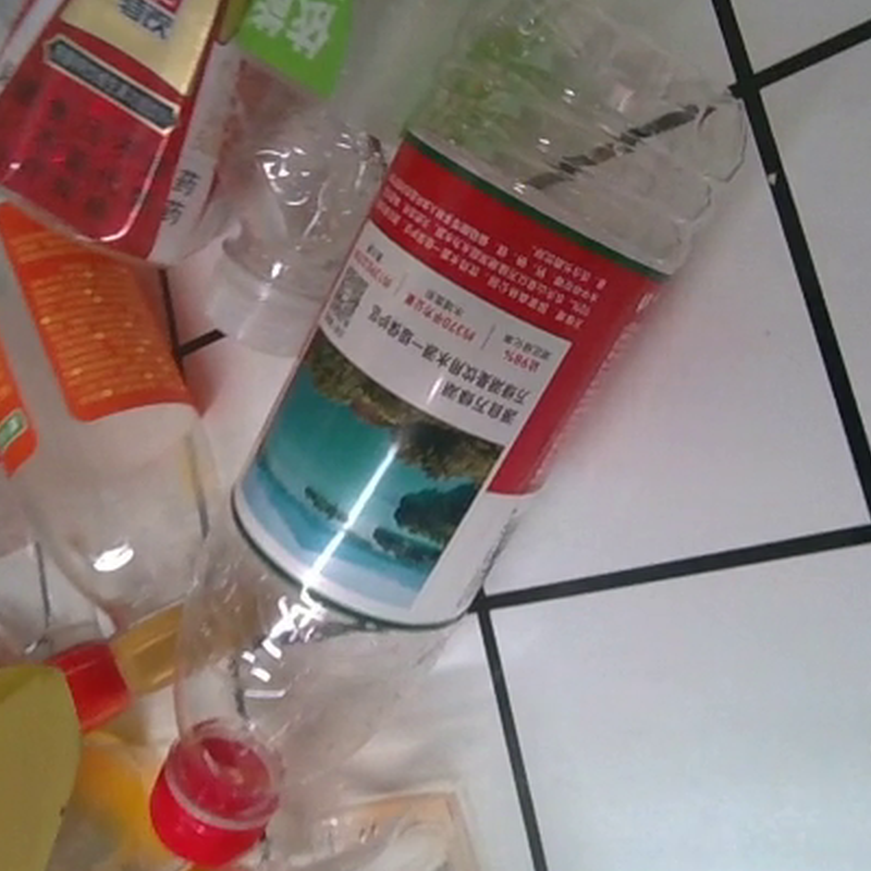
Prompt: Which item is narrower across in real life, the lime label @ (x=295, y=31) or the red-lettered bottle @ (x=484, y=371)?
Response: The lime label

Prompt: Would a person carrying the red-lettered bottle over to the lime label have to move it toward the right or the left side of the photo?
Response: Left

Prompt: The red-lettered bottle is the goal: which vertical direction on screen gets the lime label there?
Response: Down

